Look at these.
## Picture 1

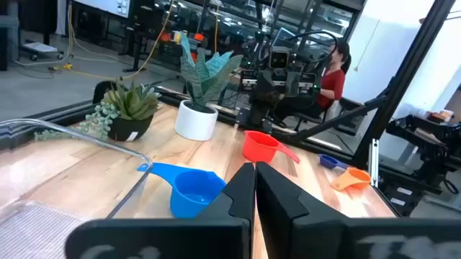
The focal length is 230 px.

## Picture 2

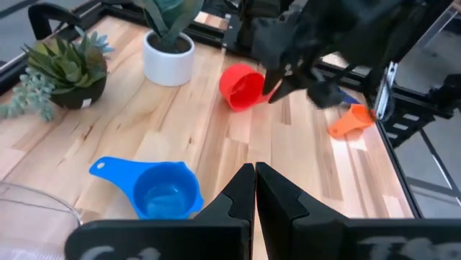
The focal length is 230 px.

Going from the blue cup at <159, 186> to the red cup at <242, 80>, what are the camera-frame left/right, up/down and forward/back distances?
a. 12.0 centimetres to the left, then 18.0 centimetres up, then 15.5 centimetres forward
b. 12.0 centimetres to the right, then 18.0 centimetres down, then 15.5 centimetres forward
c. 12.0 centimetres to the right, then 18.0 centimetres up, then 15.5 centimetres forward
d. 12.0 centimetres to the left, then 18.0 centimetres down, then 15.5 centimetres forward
c
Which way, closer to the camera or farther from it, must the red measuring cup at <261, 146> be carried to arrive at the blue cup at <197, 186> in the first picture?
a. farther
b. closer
b
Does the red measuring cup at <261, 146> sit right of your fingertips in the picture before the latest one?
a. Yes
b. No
a
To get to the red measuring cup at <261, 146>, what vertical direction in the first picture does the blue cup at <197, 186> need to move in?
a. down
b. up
b
